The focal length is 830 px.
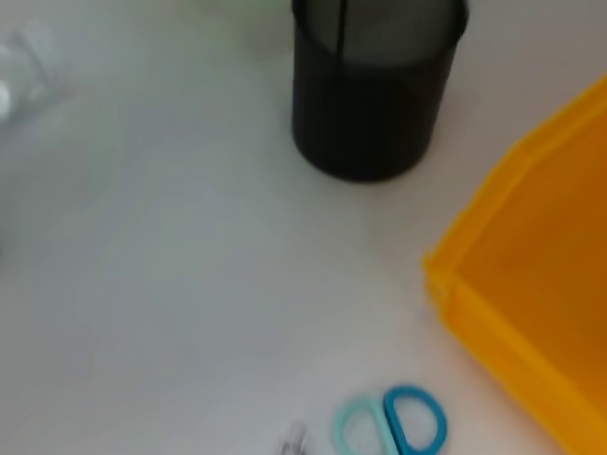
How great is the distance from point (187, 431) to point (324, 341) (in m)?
0.080

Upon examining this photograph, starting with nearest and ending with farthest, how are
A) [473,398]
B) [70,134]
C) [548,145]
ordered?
[548,145], [473,398], [70,134]

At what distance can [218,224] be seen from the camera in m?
0.453

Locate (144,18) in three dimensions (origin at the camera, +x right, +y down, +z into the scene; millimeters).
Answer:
(-102, -134, 523)

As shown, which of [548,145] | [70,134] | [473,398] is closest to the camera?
[548,145]

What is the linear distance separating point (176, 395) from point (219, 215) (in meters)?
0.103

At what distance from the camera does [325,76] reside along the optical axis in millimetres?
397

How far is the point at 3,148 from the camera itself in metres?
0.471

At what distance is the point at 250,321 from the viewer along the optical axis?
1.400 feet

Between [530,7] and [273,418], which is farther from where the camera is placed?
[530,7]

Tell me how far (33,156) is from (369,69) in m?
0.208

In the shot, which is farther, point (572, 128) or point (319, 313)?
point (319, 313)

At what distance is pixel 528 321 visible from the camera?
0.434 metres

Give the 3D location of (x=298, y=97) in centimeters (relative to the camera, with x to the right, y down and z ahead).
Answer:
(-0.3, -6.9, 43.7)

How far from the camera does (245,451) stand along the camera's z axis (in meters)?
0.395

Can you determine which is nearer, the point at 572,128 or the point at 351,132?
the point at 572,128

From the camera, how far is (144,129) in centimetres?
48.2

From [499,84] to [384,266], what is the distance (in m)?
0.147

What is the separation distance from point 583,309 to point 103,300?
0.247 metres

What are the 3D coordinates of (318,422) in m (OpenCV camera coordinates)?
(0.007, 0.093, 0.404)

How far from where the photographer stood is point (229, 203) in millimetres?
461

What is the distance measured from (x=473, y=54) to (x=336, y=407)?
0.243 m

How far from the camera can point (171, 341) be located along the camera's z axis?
1.376ft
